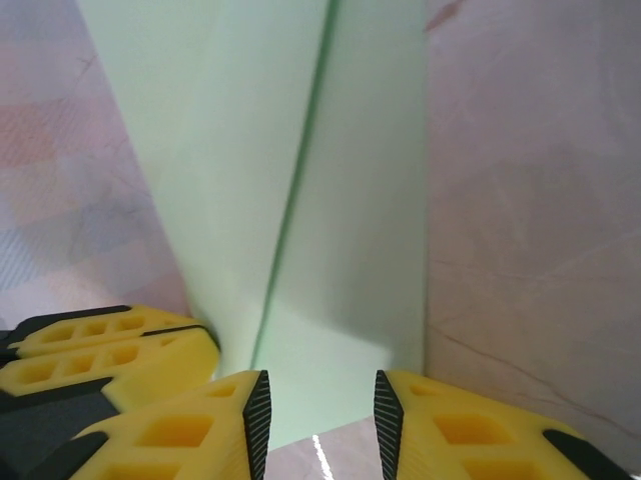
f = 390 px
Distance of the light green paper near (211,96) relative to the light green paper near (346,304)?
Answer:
63 mm.
